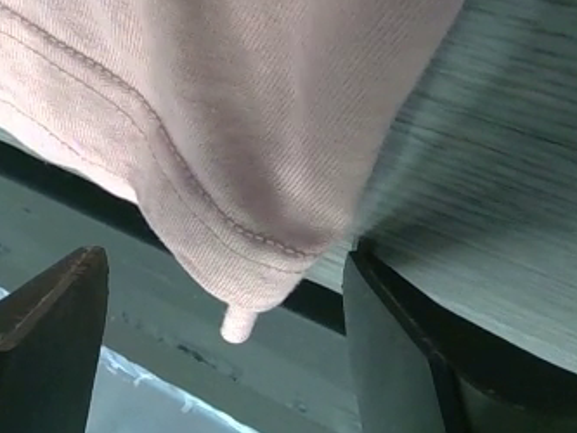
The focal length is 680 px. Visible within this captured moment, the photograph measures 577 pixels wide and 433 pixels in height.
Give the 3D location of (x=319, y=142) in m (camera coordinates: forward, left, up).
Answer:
(0.112, -0.005, 0.012)

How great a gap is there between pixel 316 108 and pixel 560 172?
0.125ft

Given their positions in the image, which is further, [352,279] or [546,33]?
[352,279]

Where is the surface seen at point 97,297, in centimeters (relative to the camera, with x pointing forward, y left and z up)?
(13.8, 3.9, -1.7)

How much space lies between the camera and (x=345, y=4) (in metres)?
0.091

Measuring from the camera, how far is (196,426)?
320 mm

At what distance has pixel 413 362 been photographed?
9.6cm

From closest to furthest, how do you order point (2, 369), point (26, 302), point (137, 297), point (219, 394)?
point (2, 369), point (26, 302), point (137, 297), point (219, 394)

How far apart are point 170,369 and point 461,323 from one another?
184 millimetres

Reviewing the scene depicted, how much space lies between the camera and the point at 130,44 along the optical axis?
0.393 feet

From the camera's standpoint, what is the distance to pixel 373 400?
12.3cm

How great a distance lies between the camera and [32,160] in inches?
8.29

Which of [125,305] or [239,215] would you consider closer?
[239,215]

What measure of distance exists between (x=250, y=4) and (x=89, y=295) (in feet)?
0.213

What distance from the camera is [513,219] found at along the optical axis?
11.8cm

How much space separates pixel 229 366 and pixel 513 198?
145 millimetres

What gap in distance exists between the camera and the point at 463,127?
0.353 feet

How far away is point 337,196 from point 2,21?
0.076 m

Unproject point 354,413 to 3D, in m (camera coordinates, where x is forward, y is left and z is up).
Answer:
(0.213, -0.020, -0.060)

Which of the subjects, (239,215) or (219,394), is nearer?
(239,215)

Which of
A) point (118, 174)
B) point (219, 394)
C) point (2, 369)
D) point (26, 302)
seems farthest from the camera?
point (219, 394)

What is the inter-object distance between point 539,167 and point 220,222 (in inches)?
2.24

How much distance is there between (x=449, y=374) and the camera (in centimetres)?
8.5
